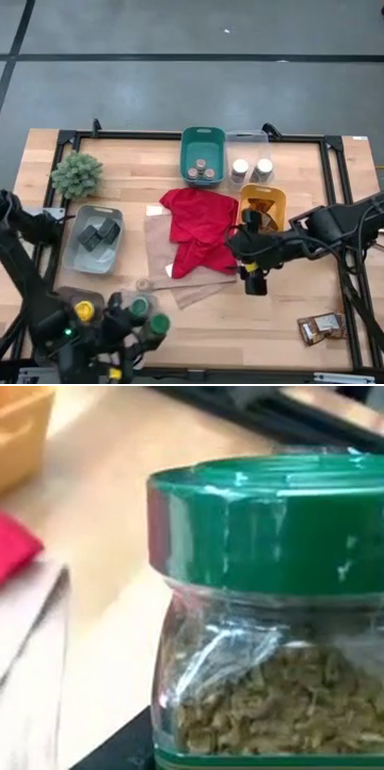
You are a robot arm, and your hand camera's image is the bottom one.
<question>So how far away from us is pixel x=307, y=586 in this picture? [centimeters] Leave out the unit.</question>
<answer>6</answer>
<question>Find the distance between the green-lidded spice jar at x=307, y=688 and the camera. [centimeters] Leave out the unit.</question>
<answer>7</answer>
<question>If I'm looking through this camera, how far away is pixel x=106, y=668? [centimeters] Leave out the unit.</question>
<answer>37</answer>
